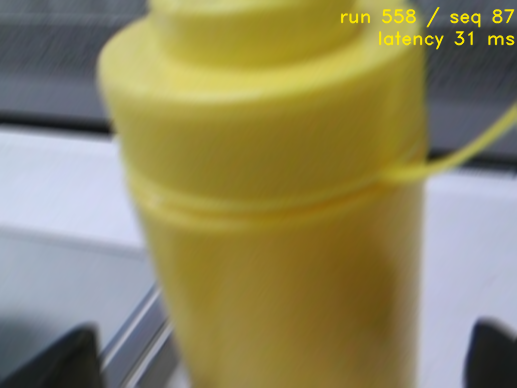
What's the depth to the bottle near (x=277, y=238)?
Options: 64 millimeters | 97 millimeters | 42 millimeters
97 millimeters
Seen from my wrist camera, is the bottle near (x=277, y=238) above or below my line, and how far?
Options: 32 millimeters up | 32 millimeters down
32 millimeters up
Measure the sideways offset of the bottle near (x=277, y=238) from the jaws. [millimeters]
4 millimeters to the left.
